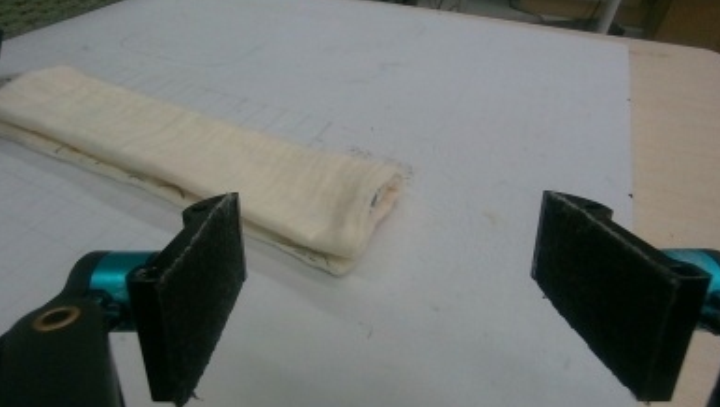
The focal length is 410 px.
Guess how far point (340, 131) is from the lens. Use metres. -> About 0.288 metres.
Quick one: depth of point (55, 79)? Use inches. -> About 11.7 inches.
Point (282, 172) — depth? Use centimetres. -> About 22.9 centimetres.
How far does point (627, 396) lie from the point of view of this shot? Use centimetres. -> About 15.8 centimetres.
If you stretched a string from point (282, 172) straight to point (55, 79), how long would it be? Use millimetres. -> About 215 millimetres.
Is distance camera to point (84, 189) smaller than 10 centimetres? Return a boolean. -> False
